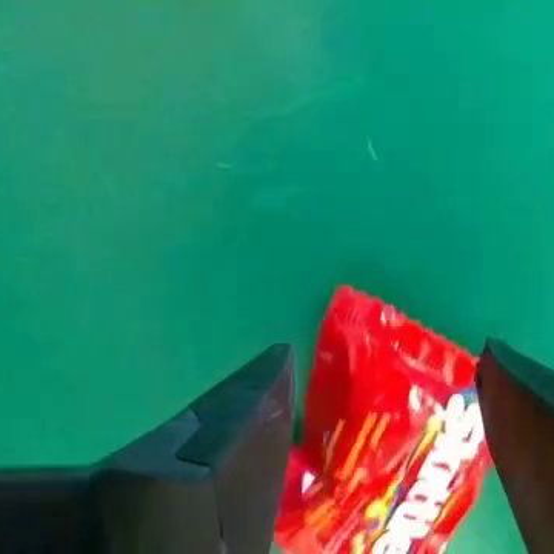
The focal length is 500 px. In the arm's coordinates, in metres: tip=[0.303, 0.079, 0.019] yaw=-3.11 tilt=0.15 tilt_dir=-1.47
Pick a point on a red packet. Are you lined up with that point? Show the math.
Red packet: at (382, 439)
Spot straight below the gripper: (388, 345)
Gap right in the picture ≈ -0.001 m
Gap up in the picture ≈ -0.022 m
Picture right, in the arm's axes = (cos(yaw), sin(yaw)) = (cos(-3.11), sin(-3.11)) = (-1.000, -0.032)
Picture up, in the arm's axes = (-sin(yaw), cos(yaw)) = (0.032, -1.000)
Move = gap right × picture right + gap up × picture up = -0.001 × (-1.000, -0.032) + (-0.022) × (0.032, -1.000) = (0.000, 0.022) m
New position = tip + move = (0.303, 0.079) + (0.000, 0.022) = (0.303, 0.101) m
Length of the move = √(0.000² + 0.022²) = 0.022 m
Lined up (within 0.02 m)? 0.022 ≥ 0.02, so no
